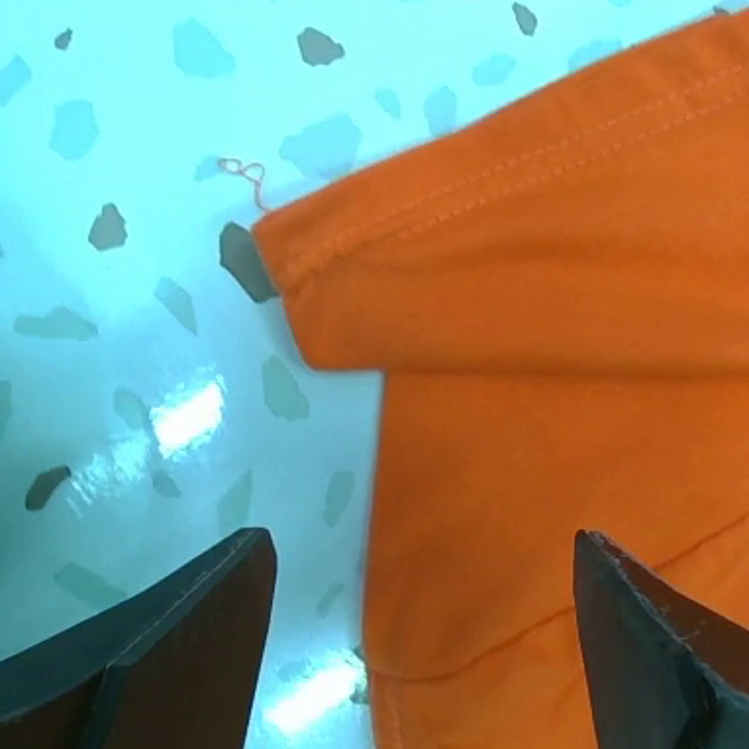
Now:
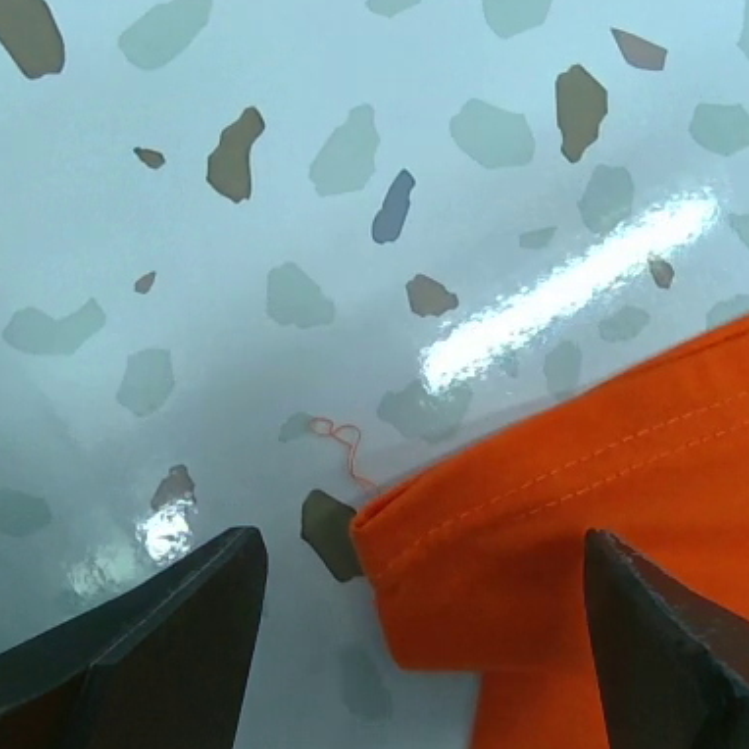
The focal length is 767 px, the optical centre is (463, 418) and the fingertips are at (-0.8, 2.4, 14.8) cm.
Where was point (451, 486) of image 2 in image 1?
[346, 214]
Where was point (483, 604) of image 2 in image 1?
[378, 311]
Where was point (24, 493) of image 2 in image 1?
out of view
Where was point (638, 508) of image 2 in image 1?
[508, 228]
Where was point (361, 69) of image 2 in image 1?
out of view
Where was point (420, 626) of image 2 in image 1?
[326, 332]
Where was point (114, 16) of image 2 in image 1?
out of view
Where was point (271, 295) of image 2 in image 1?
[177, 48]
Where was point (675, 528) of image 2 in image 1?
[543, 246]
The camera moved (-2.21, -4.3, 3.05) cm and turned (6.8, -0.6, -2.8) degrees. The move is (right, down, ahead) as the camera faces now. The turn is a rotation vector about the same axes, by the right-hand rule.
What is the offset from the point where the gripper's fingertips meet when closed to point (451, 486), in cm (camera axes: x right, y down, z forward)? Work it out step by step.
In image 1: (346, 214)
Lens distortion: small
With the camera's turn undone = (346, 214) rotated by (-6.8, 0.6, 2.8) degrees = (365, 304)
Disparity in y = 304 − 486 = -182 px
Pixels from centre = 304 − 418 = -114 px
Depth = (focal length × move down − pixels from centre × move ahead) ÷ disparity = (767 × (-4.3) − (-114) × 3.05) ÷ (-182) = (-3298.1 − (-347.7)) ÷ (-182) = -2950.4 ÷ (-182) = 16.2 cm
Right of the camera = (x − centre x) × depth ÷ focal length = (451 − 463) × 16.2 ÷ 767 = -0.3 cm
Down from the camera = (y − centre y) × depth ÷ focal length = (486 − 418) × 16.2 ÷ 767 = 1.4 cm
Offset = (right, down, depth) − fingertips = (-0.3, 1.4, 16.2) − (-0.8, 2.4, 14.8) = (0.5, -1.0, 1.4) cm
Is that point where the fingertips would close? no
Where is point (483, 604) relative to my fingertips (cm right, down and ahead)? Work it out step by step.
In image 1: (378, 311)
Lens distortion: small
With the camera's turn undone = (378, 311) rotated by (-6.8, 0.6, 2.8) degrees = (390, 399)
Disparity in y = 399 − 604 = -205 px
Pixels from centre = 399 − 418 = -19 px
Depth = (focal length × move down − pixels from centre × move ahead) ÷ disparity = (767 × (-4.3) − (-19) × 3.05) ÷ (-205) = (-3298.1 − (-57.95)) ÷ (-205) = -3240.15 ÷ (-205) = 15.8 cm
Right of the camera = (x − centre x) × depth ÷ focal length = (483 − 463) × 15.8 ÷ 767 = 0.4 cm
Down from the camera = (y − centre y) × depth ÷ focal length = (604 − 418) × 15.8 ÷ 767 = 3.8 cm
Offset = (right, down, depth) − fingertips = (0.4, 3.8, 15.8) − (-0.8, 2.4, 14.8) = (1.2, 1.4, 1.0) cm
Is that point where the fingertips would close? maybe
